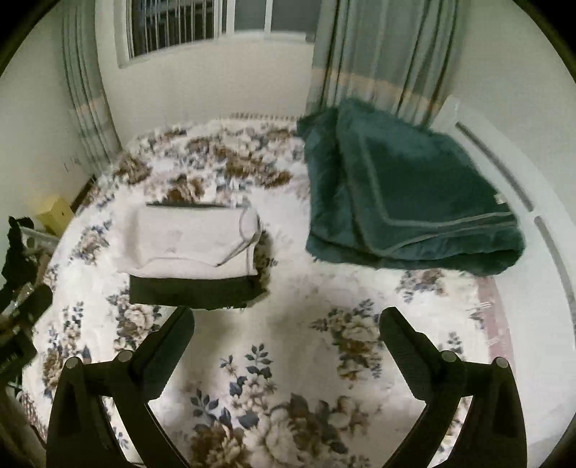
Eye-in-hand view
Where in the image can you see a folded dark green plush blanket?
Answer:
column 406, row 202
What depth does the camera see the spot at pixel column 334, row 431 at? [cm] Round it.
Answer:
37 centimeters.
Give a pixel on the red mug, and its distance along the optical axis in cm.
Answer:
I can't find the red mug in this picture.
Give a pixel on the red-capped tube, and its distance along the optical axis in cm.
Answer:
I can't see the red-capped tube here.
